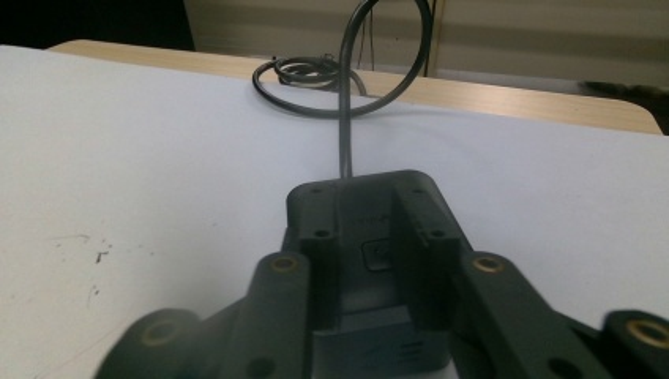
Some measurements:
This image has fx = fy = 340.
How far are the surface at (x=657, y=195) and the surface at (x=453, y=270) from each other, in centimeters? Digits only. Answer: 21.7
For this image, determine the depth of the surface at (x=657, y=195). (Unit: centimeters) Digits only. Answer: 20.7
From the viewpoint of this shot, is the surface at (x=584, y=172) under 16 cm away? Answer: no
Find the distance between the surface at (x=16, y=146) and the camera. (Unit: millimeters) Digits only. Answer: 285
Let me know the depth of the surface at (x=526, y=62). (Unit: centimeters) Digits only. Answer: 123.0
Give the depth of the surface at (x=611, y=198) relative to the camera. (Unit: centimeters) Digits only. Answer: 20.7
